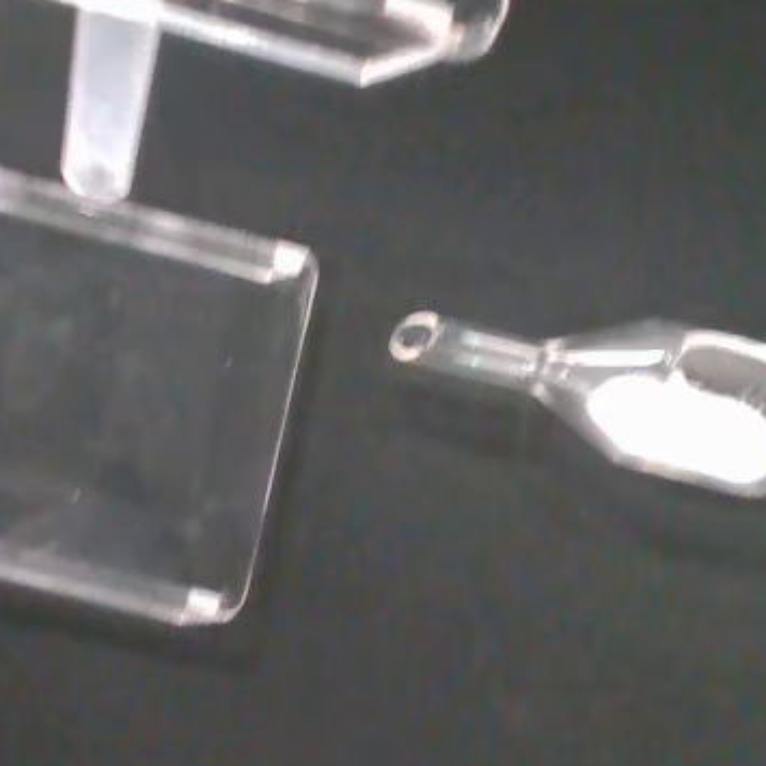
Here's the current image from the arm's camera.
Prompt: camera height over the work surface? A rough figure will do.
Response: The camera is at 29 cm.

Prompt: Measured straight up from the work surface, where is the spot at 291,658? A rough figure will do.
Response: Its height is 0 cm.

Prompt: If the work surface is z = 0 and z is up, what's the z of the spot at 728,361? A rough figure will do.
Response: Its height is 2 cm.

